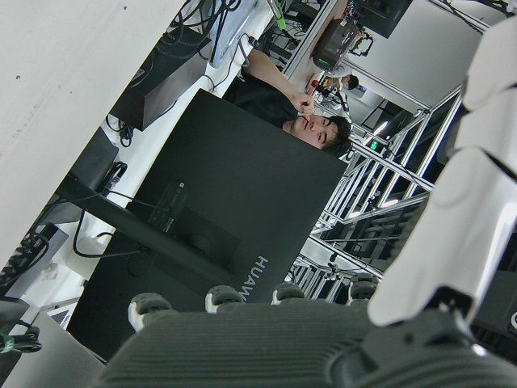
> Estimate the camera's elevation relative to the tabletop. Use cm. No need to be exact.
approx. 27 centimeters
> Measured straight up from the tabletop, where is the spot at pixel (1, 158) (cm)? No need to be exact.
approx. 0 centimeters
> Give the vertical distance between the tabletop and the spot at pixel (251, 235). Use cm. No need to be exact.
approx. 24 centimeters
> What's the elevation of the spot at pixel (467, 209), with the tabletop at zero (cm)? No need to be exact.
approx. 30 centimeters
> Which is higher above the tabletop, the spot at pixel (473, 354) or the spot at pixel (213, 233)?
the spot at pixel (473, 354)
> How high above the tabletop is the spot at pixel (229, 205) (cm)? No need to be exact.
approx. 18 centimeters
